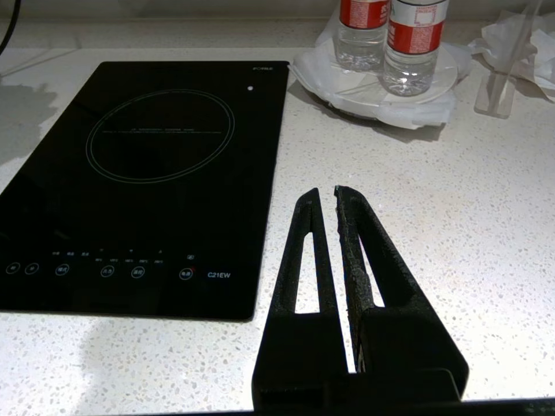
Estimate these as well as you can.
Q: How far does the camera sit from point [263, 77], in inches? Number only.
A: 22.6
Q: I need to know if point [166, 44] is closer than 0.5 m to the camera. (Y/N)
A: N
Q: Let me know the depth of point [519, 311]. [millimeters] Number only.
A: 316
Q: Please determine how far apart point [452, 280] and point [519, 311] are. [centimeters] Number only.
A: 6.1
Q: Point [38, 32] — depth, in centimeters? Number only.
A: 67.8
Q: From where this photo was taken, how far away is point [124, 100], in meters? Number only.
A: 0.560
